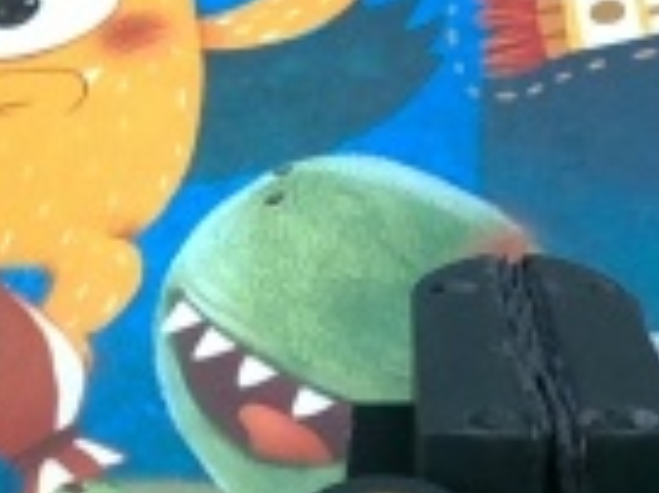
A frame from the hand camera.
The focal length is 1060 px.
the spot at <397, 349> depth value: 12.5 centimeters
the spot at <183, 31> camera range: 16.0 centimeters
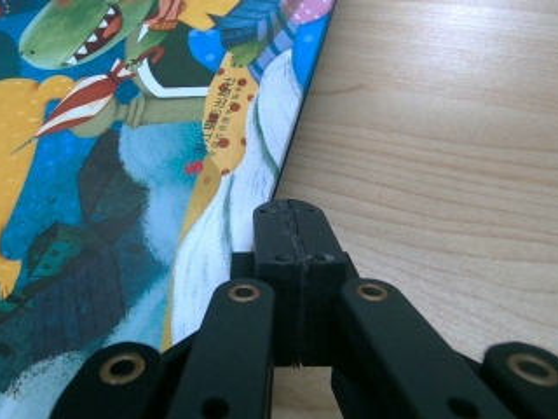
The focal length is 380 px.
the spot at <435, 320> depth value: 11.7 centimeters
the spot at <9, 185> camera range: 12.1 centimeters
